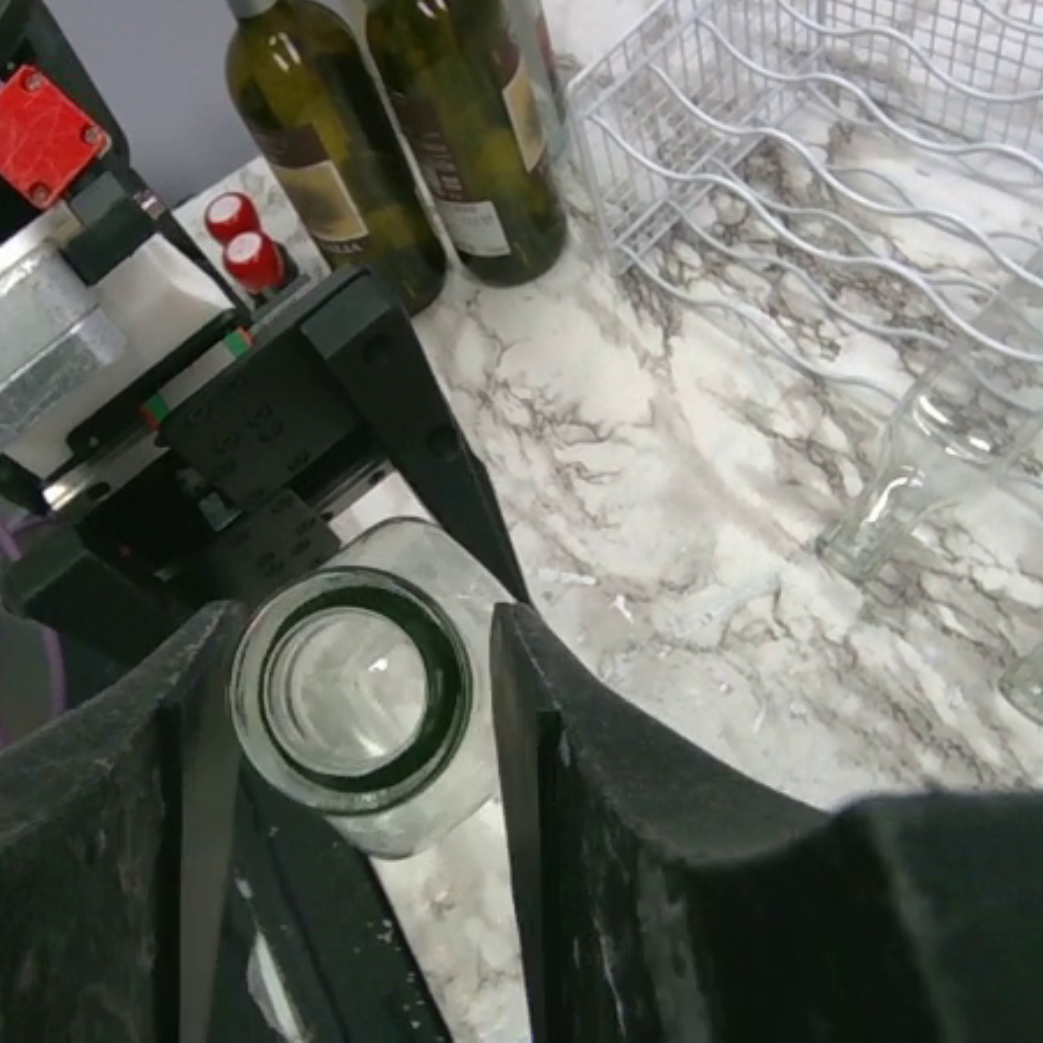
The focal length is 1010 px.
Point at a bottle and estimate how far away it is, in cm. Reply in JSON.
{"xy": [436, 28], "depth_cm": 49.6}
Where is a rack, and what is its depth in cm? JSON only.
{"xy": [879, 91], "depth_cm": 62.9}
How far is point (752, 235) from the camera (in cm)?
60.9
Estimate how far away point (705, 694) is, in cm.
48.8
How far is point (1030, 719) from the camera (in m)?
0.434
